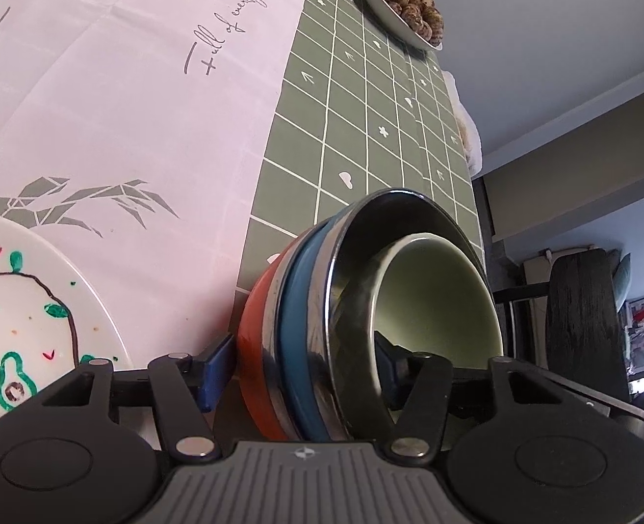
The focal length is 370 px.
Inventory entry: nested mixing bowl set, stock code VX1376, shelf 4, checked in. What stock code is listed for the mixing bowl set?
VX1376
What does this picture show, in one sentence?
It shows a black gripper at a stack of colourful nested bowls on a cloth-covered table.
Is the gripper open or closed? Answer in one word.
Open
Where along the depth axis is the dark chair @ [582, 318], counting from the camera? Give it in m.
Approx. 0.706 m
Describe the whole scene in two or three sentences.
A black gripper reaches over a table covered partly by a pale pink cloth and partly by a green cloth with a white grid. A nested stack of metal-rimmed bowls in orange, blue and green sits at the gripper, with part of a painted white plate to the left. Beyond the table there are a dark chair, a pale wall and a bowl of brown, rounded items.
